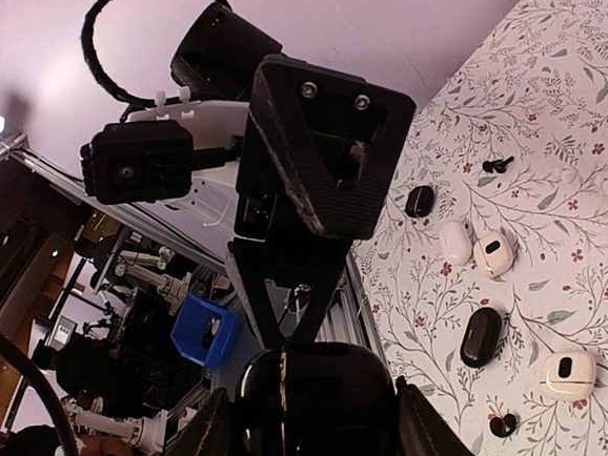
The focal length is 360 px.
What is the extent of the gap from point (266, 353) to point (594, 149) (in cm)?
43.1

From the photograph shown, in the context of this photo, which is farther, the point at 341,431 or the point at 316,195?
the point at 316,195

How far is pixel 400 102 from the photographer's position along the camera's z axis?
0.13 meters

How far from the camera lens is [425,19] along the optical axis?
63.2cm

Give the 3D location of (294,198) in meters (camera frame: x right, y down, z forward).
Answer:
(-0.003, -0.009, 0.105)

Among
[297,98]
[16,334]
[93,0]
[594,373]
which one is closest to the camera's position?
[297,98]

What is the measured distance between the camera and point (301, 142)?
11.1 cm

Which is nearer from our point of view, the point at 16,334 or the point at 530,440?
the point at 530,440

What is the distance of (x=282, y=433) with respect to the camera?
0.08 m

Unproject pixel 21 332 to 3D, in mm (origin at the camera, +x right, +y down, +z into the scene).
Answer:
(-3402, 1274, 3276)

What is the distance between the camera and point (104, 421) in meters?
0.85

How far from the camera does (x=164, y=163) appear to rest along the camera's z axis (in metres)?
0.16

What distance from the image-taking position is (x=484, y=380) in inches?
12.58

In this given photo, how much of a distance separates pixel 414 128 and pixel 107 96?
2.118ft

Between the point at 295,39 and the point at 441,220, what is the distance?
0.45 meters

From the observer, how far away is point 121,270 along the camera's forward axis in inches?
53.09

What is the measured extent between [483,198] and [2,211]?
4873mm
